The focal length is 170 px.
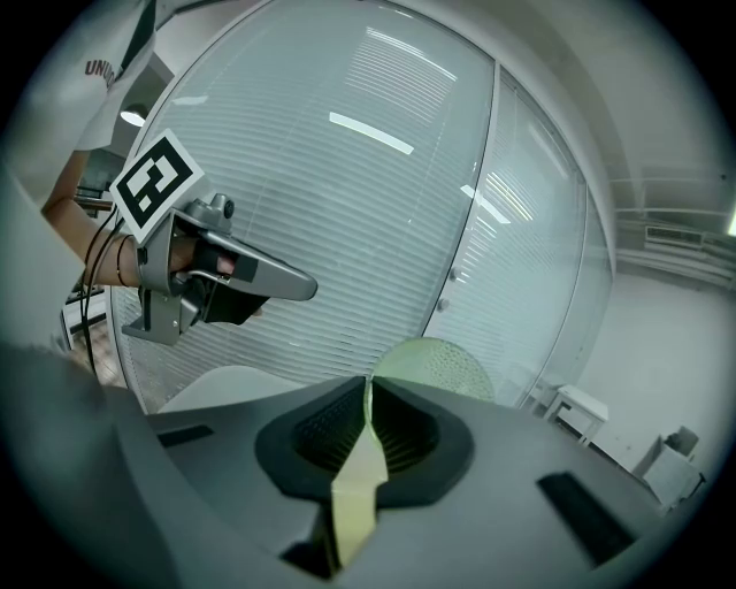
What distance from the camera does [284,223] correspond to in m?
0.366

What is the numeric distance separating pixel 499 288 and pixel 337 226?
1.859ft

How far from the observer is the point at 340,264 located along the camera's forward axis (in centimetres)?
41.7

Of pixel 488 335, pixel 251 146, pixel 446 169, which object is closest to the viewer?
pixel 251 146

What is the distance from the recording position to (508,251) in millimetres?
501

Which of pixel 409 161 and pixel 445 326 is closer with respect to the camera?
pixel 409 161

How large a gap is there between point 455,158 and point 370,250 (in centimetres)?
38.2

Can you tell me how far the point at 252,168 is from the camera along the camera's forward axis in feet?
1.033

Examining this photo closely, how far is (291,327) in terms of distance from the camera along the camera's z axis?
1.406ft

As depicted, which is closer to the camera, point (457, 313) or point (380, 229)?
point (380, 229)

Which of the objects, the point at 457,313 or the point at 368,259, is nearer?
the point at 368,259

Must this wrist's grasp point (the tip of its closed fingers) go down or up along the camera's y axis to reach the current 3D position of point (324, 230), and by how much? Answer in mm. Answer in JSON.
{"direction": "up", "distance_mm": 200}

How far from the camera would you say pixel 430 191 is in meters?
0.415

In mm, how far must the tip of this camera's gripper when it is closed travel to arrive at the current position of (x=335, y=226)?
363

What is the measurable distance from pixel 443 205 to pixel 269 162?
0.458m

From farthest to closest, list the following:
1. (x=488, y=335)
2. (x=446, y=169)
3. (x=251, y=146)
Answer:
(x=488, y=335), (x=446, y=169), (x=251, y=146)

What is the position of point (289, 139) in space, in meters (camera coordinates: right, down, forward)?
(-0.190, -0.367, 0.315)

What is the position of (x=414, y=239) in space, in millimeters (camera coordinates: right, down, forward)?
(121, -140, 440)

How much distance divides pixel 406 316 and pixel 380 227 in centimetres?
25.7

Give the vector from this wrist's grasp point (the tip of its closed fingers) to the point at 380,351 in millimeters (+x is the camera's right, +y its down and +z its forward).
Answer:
(41, 121, 394)

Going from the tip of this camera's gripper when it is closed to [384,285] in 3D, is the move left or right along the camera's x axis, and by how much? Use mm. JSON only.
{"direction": "right", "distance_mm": 49}

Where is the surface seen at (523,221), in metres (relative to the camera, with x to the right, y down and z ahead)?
(0.575, -0.265, 0.491)

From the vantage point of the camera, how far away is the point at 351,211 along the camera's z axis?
391 millimetres

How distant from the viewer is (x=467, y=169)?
41.5 cm

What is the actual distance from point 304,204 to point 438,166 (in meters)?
0.375

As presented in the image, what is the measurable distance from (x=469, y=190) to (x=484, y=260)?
22.0cm

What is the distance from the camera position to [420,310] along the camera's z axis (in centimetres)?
49.3
